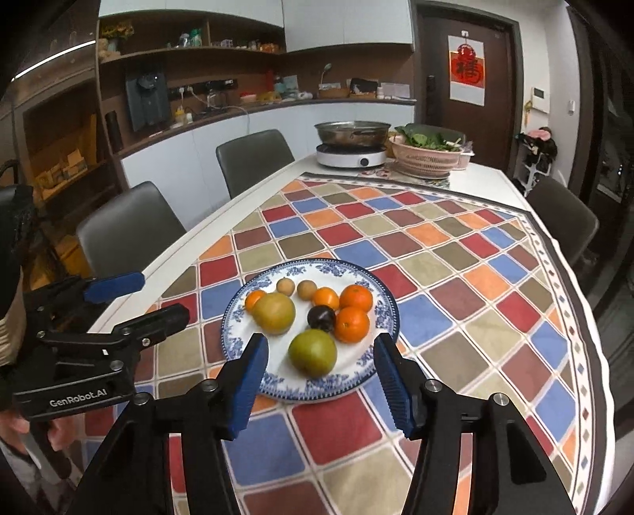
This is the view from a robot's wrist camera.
Query: Would you mind estimating how wide the yellow pear at (274, 312) is (centimetres)?
Result: 5 centimetres
Query: What distance is the dark plum at (321, 317) from the camera at (centimetres)?
Result: 25 centimetres
Query: Which is nearer to us in this shot, the green apple at (312, 353) or the hot-pot cooker at (351, 149)?
Result: The green apple
Query: What is the distance between the dark plum at (321, 317) and the green apple at (312, 353), measured point to point (centimetres)?
Result: 4 centimetres
